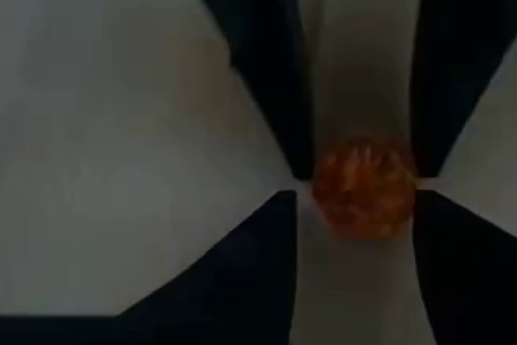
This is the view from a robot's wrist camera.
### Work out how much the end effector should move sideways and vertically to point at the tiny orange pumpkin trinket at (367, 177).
right by 0.1 centimeters, up by 0.9 centimeters

